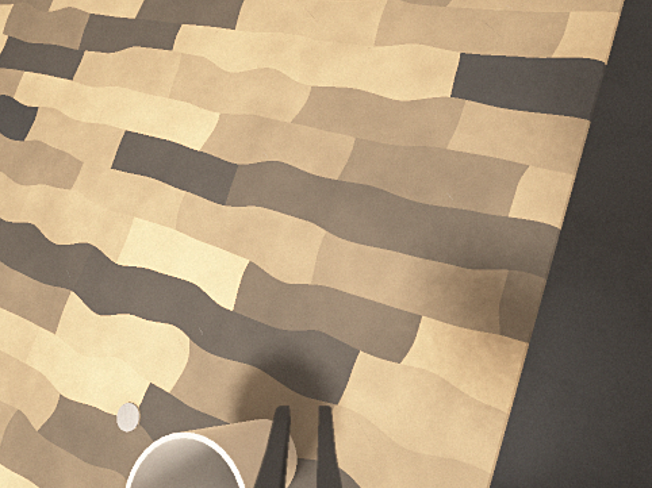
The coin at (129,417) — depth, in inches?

Roughly 14.1 inches

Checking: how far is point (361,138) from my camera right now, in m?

Roughly 0.353 metres

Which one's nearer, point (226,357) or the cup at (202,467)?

The cup at (202,467)

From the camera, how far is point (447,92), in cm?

Roughly 34.0 centimetres

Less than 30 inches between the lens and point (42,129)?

Yes

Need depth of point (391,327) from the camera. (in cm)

Roughly 31.3 centimetres

